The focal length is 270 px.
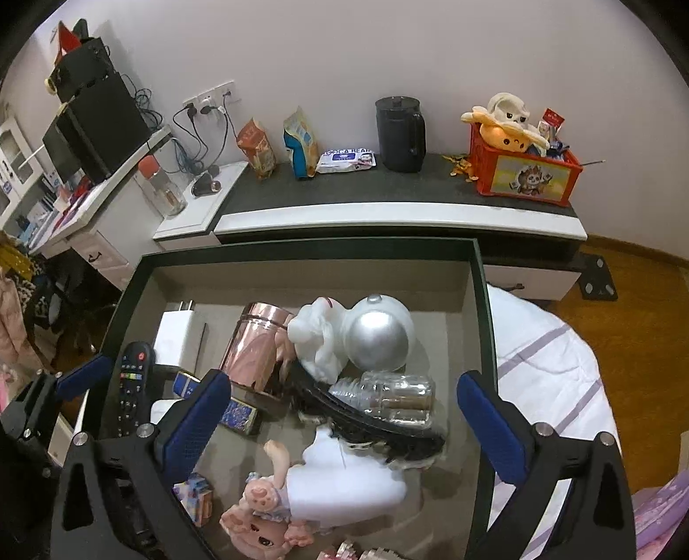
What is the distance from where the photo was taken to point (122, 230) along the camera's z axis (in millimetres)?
691

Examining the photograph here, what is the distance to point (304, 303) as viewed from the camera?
0.20m

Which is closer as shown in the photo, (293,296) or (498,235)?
(293,296)

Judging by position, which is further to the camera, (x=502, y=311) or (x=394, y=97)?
(x=394, y=97)

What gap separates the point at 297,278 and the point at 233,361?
7.7 centimetres

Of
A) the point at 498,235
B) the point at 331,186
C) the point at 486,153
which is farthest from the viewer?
the point at 331,186

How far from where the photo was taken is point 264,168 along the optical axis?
2.914ft

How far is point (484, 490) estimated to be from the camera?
0.254 ft

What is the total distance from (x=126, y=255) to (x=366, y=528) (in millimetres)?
1016

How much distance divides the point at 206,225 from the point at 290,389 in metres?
0.80

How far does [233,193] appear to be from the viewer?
90.4 cm

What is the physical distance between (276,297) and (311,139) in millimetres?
807

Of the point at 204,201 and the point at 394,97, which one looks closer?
the point at 394,97

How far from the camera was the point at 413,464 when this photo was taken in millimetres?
96

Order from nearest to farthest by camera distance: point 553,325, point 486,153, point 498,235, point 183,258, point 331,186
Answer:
point 553,325 → point 183,258 → point 486,153 → point 498,235 → point 331,186

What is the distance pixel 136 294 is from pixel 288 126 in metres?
0.70

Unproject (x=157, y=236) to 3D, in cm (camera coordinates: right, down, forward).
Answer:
(-69.6, -17.5, 83.4)

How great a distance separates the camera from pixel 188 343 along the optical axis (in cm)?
18.3

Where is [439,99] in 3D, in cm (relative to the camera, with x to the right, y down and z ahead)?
(29.7, -57.6, 68.0)

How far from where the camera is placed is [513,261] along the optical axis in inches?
27.60

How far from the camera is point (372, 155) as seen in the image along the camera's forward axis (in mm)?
839

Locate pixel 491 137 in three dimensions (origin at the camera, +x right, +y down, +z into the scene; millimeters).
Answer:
(367, -364, 540)

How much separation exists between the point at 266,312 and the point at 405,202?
644mm
